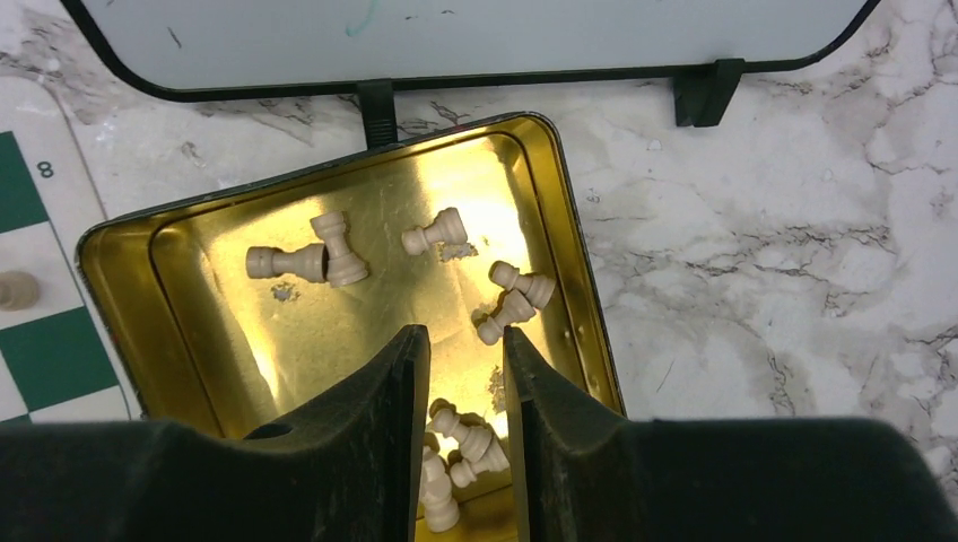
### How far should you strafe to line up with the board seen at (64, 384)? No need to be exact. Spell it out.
Seventeen centimetres to the left.

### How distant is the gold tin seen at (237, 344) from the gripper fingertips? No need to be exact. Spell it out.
Twelve centimetres.

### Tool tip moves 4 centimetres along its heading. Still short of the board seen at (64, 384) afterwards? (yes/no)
No.

